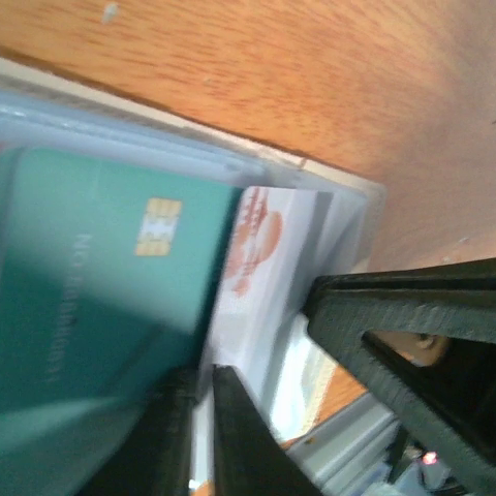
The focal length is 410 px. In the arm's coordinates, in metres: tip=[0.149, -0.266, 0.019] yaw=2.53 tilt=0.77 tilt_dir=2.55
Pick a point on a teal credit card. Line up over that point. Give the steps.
Teal credit card: pixel (103, 255)
Where the gripper would land: (193, 380)
Offset right in the picture ≈ -0.019 m
Offset up in the picture ≈ 0.039 m
Picture right, in the arm's axes = (cos(yaw), sin(yaw)) = (cos(2.53), sin(2.53)) = (-0.819, 0.574)
Picture up, in the arm's axes = (-sin(yaw), cos(yaw)) = (-0.574, -0.819)
Move = offset right × picture right + offset up × picture up = -0.019 × (-0.819, 0.574) + 0.039 × (-0.574, -0.819) = (-0.007, -0.043) m
Goal = tip + move = (0.149, -0.266) + (-0.007, -0.043) = (0.142, -0.309) m
Length of the move = √((-0.007)² + (-0.043)²) = 0.044 m
Lined up to begin with (within 0.02 m)? 0.044 ≥ 0.02, so no
